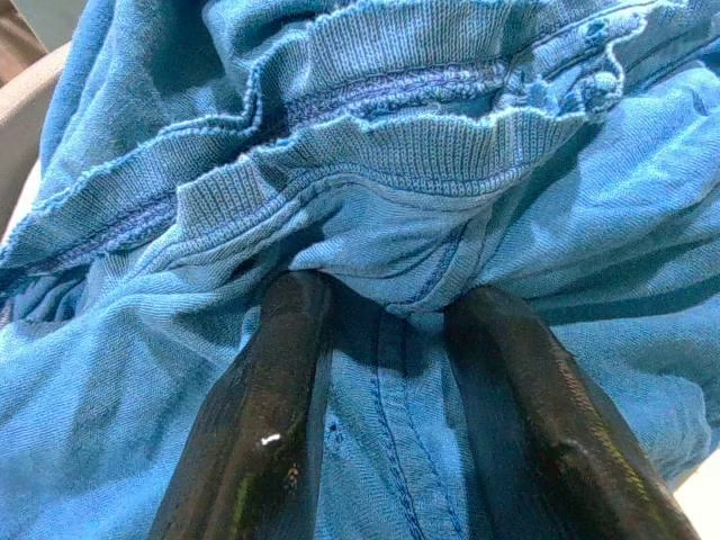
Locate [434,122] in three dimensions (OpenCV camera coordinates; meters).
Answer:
(0.010, -0.022, 0.066)

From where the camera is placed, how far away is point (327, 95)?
7.4 centimetres

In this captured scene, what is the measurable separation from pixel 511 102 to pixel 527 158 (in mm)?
11

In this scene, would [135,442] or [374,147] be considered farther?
[135,442]

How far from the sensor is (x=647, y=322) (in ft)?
0.31

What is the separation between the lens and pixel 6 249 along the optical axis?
0.09 meters

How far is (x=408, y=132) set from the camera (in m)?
0.07

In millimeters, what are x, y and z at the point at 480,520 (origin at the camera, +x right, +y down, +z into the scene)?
(21, 45, 83)

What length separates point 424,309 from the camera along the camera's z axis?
0.320 ft

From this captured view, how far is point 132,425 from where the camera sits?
93 millimetres

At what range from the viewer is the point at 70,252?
9.6 centimetres

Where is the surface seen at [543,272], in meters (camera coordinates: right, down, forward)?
(0.036, 0.000, 0.091)

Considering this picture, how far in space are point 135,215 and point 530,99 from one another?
2.98 inches

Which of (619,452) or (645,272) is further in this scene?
(645,272)

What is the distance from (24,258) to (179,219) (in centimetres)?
4.1

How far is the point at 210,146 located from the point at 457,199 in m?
0.04

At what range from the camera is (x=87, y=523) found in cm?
8.8

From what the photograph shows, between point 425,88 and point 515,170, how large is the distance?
19mm

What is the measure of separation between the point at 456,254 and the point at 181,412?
6.5 cm

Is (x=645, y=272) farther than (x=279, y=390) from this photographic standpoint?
Yes

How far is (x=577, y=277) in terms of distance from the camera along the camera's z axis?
94 mm
